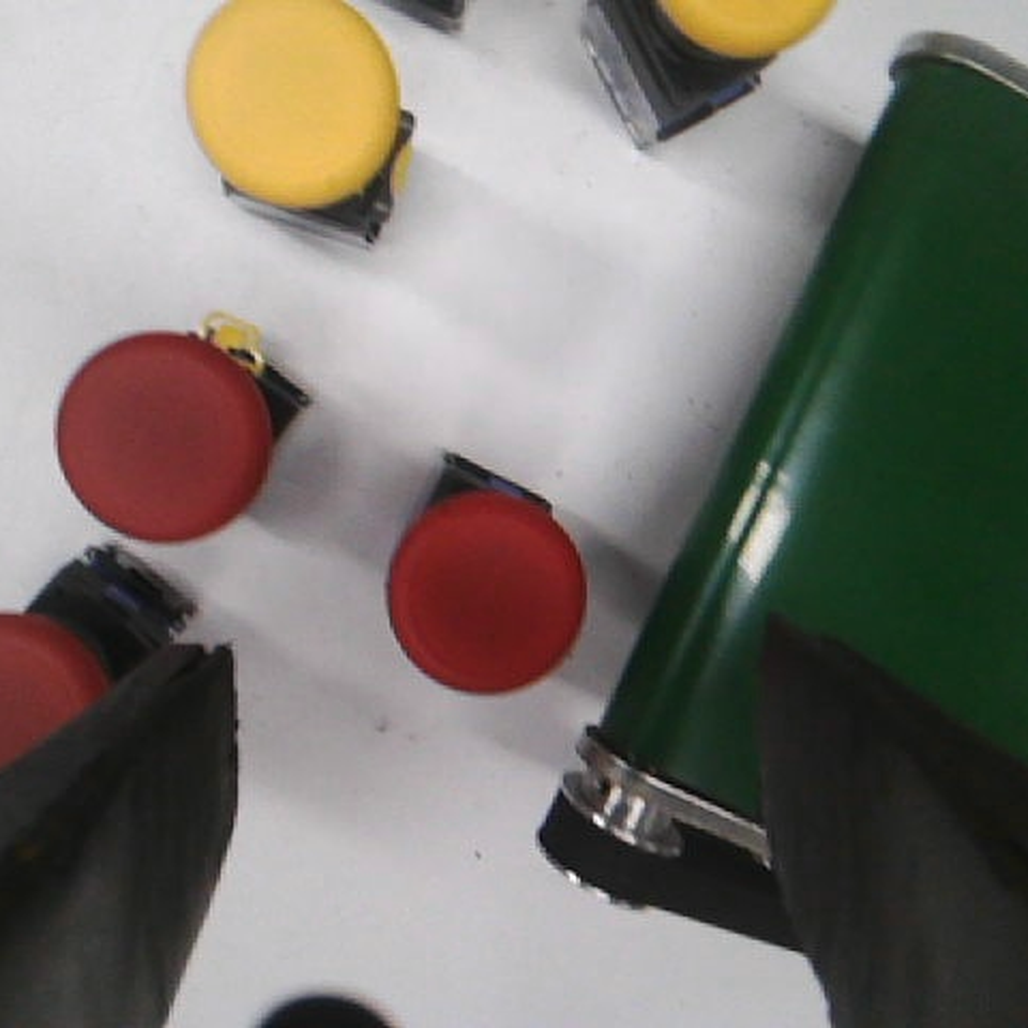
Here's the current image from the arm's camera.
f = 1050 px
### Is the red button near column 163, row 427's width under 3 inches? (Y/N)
Y

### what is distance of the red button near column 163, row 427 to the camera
It's roughly 7.6 inches from the lens.

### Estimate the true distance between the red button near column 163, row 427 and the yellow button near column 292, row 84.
About 2.6 inches.

